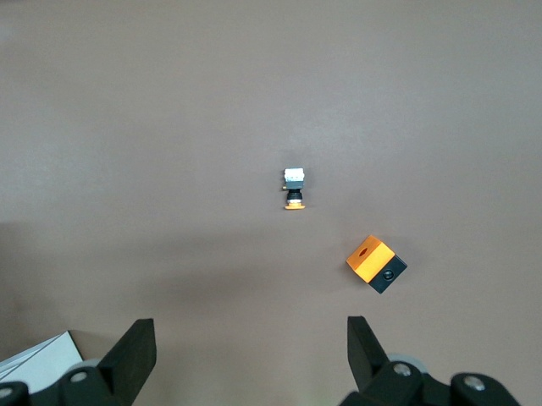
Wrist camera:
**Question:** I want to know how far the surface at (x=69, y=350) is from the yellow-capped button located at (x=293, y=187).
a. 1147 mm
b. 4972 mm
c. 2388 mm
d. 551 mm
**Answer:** d

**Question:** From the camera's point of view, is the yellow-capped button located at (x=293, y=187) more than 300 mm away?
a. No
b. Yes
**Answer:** b

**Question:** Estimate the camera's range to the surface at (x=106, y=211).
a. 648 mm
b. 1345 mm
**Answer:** a

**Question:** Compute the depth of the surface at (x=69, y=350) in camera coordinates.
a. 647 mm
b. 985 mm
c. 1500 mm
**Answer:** a

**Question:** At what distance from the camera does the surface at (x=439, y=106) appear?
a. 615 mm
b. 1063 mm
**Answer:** a

